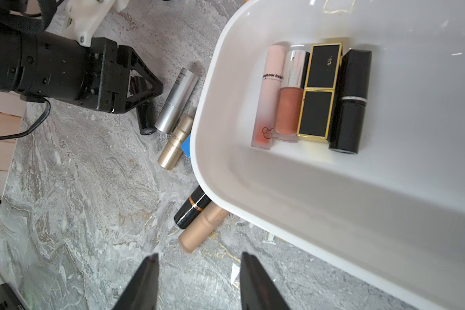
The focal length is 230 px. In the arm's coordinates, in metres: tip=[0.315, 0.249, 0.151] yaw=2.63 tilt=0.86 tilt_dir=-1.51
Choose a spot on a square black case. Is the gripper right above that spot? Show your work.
Square black case: at (319, 83)
Where the gripper would land: (214, 271)
Gap right in the picture: about 0.036 m
Gap up in the picture: about 0.111 m
Picture right, in the arm's axes = (cos(yaw), sin(yaw)) = (cos(2.63), sin(2.63)) = (-0.872, 0.490)
Picture up, in the arm's axes = (-sin(yaw), cos(yaw)) = (-0.490, -0.872)
Move = gap right * picture right + gap up * picture up = 0.036 * (-0.872, 0.490) + 0.111 * (-0.490, -0.872) = (-0.086, -0.079) m
Target = tip + move = (0.315, 0.249) + (-0.086, -0.079) = (0.229, 0.170) m
Distance to move = sqrt((-0.086)^2 + (-0.079)^2) = 0.117 m
Lined up (within 0.02 m)? 0.117 >= 0.02, so no
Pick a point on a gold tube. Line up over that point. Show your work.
Gold tube: at (175, 143)
Where the gripper would land: (214, 271)
Gap right in the picture: about -0.117 m
Gap up in the picture: about 0.081 m
Picture right, in the arm's axes = (cos(yaw), sin(yaw)) = (cos(2.63), sin(2.63)) = (-0.872, 0.490)
Picture up, in the arm's axes = (-sin(yaw), cos(yaw)) = (-0.490, -0.872)
Move = gap right * picture right + gap up * picture up = -0.117 * (-0.872, 0.490) + 0.081 * (-0.490, -0.872) = (0.062, -0.128) m
Target = tip + move = (0.315, 0.249) + (0.062, -0.128) = (0.377, 0.121) m
Distance to move = sqrt(0.062^2 + (-0.128)^2) = 0.142 m
Lined up before moving (within 0.02 m)? 0.142 >= 0.02, so no
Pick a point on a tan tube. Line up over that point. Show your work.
Tan tube: at (201, 226)
Where the gripper would land: (214, 271)
Gap right in the picture: about -0.083 m
Gap up in the picture: about -0.001 m
Picture right, in the arm's axes = (cos(yaw), sin(yaw)) = (cos(2.63), sin(2.63)) = (-0.872, 0.490)
Picture up, in the arm's axes = (-sin(yaw), cos(yaw)) = (-0.490, -0.872)
Move = gap right * picture right + gap up * picture up = -0.083 * (-0.872, 0.490) + (-0.001) * (-0.490, -0.872) = (0.073, -0.040) m
Target = tip + move = (0.315, 0.249) + (0.073, -0.040) = (0.388, 0.209) m
Distance to move = sqrt(0.073^2 + (-0.040)^2) = 0.083 m
Lined up before moving (within 0.02 m)? 0.083 >= 0.02, so no
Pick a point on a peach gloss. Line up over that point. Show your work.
Peach gloss: at (291, 99)
Where the gripper would land: (214, 271)
Gap right in the picture: about 0.014 m
Gap up in the picture: about 0.104 m
Picture right, in the arm's axes = (cos(yaw), sin(yaw)) = (cos(2.63), sin(2.63)) = (-0.872, 0.490)
Picture up, in the arm's axes = (-sin(yaw), cos(yaw)) = (-0.490, -0.872)
Move = gap right * picture right + gap up * picture up = 0.014 * (-0.872, 0.490) + 0.104 * (-0.490, -0.872) = (-0.063, -0.084) m
Target = tip + move = (0.315, 0.249) + (-0.063, -0.084) = (0.252, 0.165) m
Distance to move = sqrt((-0.063)^2 + (-0.084)^2) = 0.105 m
Lined up before moving (within 0.02 m)? 0.105 >= 0.02, so no
